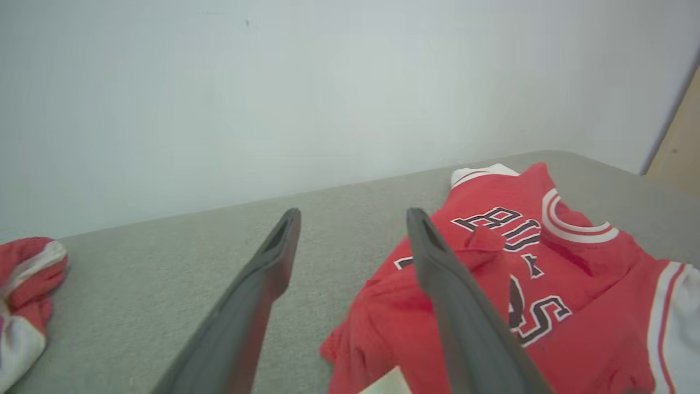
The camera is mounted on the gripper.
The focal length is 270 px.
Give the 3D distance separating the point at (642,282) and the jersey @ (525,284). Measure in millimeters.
approximately 116 mm
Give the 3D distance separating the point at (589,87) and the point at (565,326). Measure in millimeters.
approximately 874 mm
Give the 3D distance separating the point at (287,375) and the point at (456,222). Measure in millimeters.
approximately 200 mm
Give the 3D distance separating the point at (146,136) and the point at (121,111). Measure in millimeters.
approximately 51 mm
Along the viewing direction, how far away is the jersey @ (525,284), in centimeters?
approximately 21.1 cm
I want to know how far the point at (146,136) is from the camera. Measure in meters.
approximately 0.442 m
